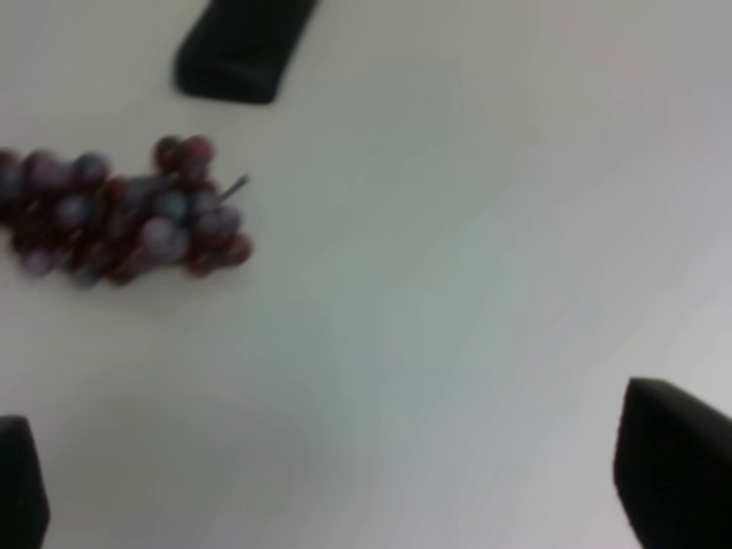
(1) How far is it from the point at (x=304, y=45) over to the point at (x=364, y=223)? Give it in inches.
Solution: roughly 6.5 in
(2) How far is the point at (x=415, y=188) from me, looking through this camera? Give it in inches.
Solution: 17.9 in, roughly.
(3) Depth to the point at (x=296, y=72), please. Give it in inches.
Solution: Estimated at 19.9 in.
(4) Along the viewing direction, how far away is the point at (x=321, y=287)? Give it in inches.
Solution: It's about 16.4 in away.
